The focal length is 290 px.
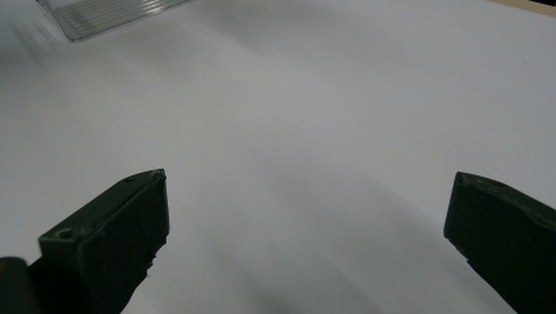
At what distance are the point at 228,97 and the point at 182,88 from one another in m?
0.042

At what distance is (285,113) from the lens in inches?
8.14

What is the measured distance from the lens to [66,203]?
16.5 cm

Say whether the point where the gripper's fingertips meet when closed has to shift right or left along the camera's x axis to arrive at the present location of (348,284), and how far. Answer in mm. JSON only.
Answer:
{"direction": "right", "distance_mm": 23}

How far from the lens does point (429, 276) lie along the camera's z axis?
0.131m

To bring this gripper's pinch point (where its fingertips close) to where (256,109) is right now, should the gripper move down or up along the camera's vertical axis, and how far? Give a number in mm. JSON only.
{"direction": "up", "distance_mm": 42}

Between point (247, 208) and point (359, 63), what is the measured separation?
0.165 m

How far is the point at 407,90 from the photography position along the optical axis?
0.716 feet

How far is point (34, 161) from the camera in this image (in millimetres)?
187

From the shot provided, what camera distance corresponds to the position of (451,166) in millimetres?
170

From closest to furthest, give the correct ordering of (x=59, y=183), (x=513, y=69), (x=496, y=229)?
(x=496, y=229) < (x=59, y=183) < (x=513, y=69)

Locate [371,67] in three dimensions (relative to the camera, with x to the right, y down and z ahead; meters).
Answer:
(0.079, -0.076, 0.240)

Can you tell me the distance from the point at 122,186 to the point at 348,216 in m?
0.112

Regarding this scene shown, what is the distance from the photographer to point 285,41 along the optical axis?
27.3 centimetres

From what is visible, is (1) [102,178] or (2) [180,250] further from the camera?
(1) [102,178]

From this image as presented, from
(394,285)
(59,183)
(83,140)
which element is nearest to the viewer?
(394,285)

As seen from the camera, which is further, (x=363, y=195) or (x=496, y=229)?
(x=363, y=195)

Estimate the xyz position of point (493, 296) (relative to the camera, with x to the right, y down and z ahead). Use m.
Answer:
(0.095, 0.062, 0.125)

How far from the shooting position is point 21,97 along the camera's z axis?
23.3cm

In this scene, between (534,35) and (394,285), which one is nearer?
(394,285)

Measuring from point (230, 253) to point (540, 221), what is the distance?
0.119 meters

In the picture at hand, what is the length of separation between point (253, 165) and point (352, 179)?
6.0cm

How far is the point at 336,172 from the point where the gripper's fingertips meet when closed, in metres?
0.065

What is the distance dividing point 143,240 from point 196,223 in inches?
3.16

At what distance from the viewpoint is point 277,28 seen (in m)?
0.290

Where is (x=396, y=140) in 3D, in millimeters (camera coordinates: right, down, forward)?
(78, -11, 186)

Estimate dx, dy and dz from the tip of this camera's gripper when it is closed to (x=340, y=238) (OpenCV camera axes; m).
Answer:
(0.023, 0.035, 0.032)
